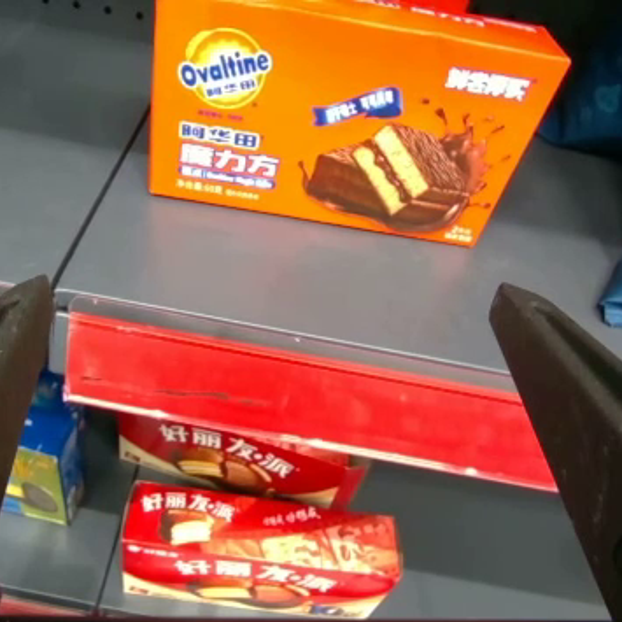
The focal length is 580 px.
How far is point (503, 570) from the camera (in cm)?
66.5
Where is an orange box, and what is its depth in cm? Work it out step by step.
Location: (353, 121)
Endpoints: (151, 76), (531, 139)
Span in pixels = sqrt((531 - 151)^2 + (139 - 76)^2) = 385 px
True span: about 18.0 cm
Depth = focal length * true span / span in pixels = 580 * 18.0 / 385 = 27.1 cm
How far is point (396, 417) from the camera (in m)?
0.254
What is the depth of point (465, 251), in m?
0.311
